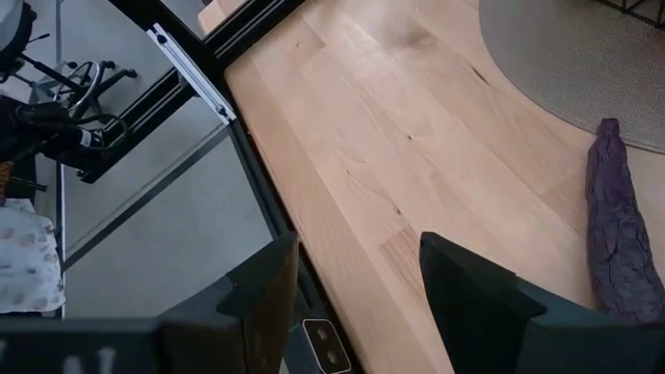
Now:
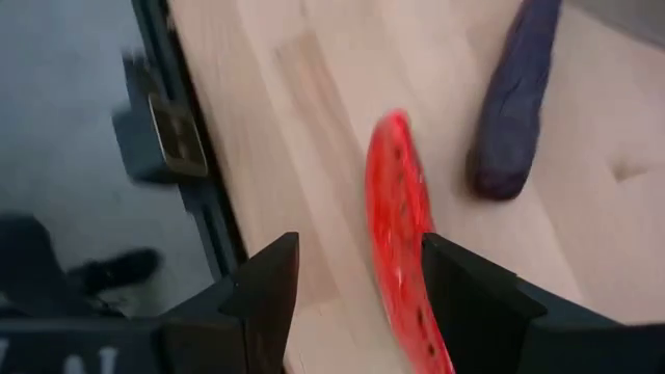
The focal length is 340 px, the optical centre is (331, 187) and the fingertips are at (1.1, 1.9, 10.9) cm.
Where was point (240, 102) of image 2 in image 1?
[363, 296]
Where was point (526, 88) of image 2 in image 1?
[627, 249]
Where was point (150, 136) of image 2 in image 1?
[308, 352]
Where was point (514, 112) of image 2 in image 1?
[625, 276]
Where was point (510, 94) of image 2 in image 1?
[613, 258]
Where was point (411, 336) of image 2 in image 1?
out of view
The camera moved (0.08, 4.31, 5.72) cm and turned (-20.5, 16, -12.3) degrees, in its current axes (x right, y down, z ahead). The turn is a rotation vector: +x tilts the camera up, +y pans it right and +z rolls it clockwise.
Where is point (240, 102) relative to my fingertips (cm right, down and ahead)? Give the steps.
In image 1: (363, 296)
Lens distortion: small
Without the rotation = (363, 296) rotated by (20.5, -16, 12.3) degrees = (257, 166)
Disparity in y = 166 - 102 = 64 px
Pixels from centre = 166 - 187 = -21 px
Depth = (focal length * move down - pixels from centre * move ahead) / disparity = (340 * 4.31 - (-21) * 5.72) / 64 = (1465.4 - (-120.12)) / 64 = 1585.52 / 64 = 24.8 cm
Right of the camera = (x - centre x) * depth / focal length = (240 - 331) * 24.8 / 340 = -6.6 cm
Down from the camera = (y - centre y) * depth / focal length = (102 - 187) * 24.8 / 340 = -6.2 cm
Offset = (right, down, depth) - fingertips = (-6.6, -6.2, 24.8) - (1.1, 1.9, 10.9) = (-7.7, -8.1, 13.9) cm
Between the fingers? no
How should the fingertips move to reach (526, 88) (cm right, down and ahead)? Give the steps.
In image 1: (627, 249)
Lens distortion: small
Without the rotation = (627, 249) rotated by (20.5, -16, 12.3) degrees = (482, 168)
Disparity in y = 168 - 88 = 80 px
Pixels from centre = 168 - 187 = -19 px
Depth = (focal length * move down - pixels from centre * move ahead) / disparity = (340 * 4.31 - (-19) * 5.72) / 80 = (1465.4 - (-108.68)) / 80 = 1574.08 / 80 = 19.7 cm
Right of the camera = (x - centre x) * depth / focal length = (526 - 331) * 19.7 / 340 = 11.3 cm
Down from the camera = (y - centre y) * depth / focal length = (88 - 187) * 19.7 / 340 = -5.7 cm
Offset = (right, down, depth) - fingertips = (11.3, -5.7, 19.7) - (1.1, 1.9, 10.9) = (10.2, -7.6, 8.8) cm
Between the fingers? no
